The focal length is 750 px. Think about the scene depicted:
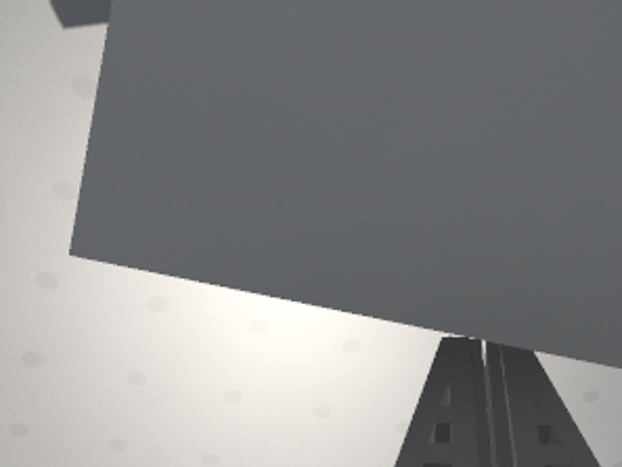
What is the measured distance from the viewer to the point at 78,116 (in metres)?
0.126

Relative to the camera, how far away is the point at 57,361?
6.01 inches

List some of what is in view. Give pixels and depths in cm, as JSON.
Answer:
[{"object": "block", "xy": [551, 128], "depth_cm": 7.8}]

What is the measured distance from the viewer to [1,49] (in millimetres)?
120

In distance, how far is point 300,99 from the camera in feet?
0.250

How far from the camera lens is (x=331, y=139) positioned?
0.079 meters

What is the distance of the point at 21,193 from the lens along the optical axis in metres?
0.133
